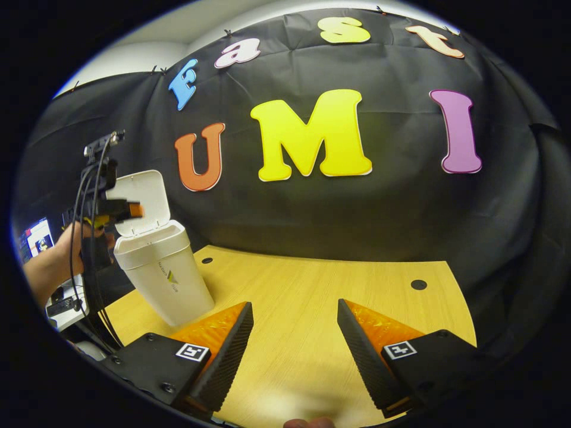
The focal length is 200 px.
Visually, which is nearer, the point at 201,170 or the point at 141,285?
the point at 141,285

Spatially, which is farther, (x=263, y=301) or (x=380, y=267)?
(x=380, y=267)

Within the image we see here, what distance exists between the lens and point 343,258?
637 millimetres

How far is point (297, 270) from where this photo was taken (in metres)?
0.631

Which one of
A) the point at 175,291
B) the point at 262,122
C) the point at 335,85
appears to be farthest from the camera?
the point at 262,122

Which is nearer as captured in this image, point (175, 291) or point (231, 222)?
point (175, 291)

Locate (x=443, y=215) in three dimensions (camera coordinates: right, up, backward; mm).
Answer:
(474, -1, -430)

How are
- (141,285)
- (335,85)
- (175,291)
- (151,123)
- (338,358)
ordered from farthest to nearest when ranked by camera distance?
(151,123) → (335,85) → (175,291) → (141,285) → (338,358)

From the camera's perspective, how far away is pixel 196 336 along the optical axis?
8.5 centimetres

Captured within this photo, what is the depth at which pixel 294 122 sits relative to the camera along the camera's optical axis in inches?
19.60

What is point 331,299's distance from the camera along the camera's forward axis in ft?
1.528

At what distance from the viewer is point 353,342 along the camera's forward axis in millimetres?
92

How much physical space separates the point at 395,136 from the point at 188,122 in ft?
2.439

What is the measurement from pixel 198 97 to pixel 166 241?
655 millimetres

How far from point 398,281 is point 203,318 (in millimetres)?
588

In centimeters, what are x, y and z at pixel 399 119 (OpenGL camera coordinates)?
(30.2, 29.4, -38.5)

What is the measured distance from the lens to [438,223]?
449mm

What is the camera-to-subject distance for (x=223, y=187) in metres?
0.658

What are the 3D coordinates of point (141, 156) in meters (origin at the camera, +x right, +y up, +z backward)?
(-0.685, 0.316, -0.674)

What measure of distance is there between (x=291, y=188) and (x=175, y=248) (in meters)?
0.374

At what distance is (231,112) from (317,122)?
1.045 feet

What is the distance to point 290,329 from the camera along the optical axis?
377 mm

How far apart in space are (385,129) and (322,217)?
35.1cm
